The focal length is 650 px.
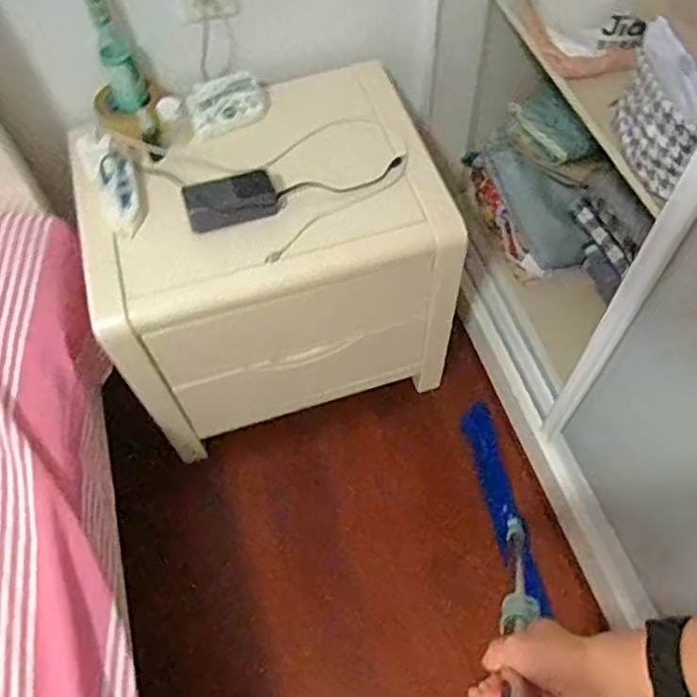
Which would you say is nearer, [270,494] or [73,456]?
[73,456]

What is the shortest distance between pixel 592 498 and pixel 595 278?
0.474 metres

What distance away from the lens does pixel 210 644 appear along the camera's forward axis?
116.1 centimetres

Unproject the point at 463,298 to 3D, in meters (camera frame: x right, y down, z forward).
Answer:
(0.263, -0.115, 1.488)

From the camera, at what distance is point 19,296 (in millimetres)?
928

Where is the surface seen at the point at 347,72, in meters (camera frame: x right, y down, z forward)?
(-0.003, -0.524, 1.242)

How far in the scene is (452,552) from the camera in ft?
4.347

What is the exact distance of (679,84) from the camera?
0.803 metres

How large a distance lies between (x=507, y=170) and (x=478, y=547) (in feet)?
2.663

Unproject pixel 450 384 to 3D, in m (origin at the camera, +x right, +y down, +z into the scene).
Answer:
(0.223, 0.079, 1.429)

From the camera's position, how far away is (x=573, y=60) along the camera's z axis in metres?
1.057

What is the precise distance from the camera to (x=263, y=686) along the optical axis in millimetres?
1155

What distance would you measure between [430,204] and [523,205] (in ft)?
1.538

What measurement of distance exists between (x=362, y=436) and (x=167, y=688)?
59.1 cm

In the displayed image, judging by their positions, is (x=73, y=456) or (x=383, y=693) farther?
(x=383, y=693)

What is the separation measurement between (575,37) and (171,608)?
1178 mm

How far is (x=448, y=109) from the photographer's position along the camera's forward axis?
60.83 inches

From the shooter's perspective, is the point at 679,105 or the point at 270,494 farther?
the point at 270,494

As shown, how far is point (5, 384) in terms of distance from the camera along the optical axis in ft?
2.793

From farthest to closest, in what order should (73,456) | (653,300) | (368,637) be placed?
(368,637), (73,456), (653,300)

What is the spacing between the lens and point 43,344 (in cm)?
92.4

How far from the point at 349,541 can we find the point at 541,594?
378 mm

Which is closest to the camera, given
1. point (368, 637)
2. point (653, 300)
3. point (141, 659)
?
point (653, 300)
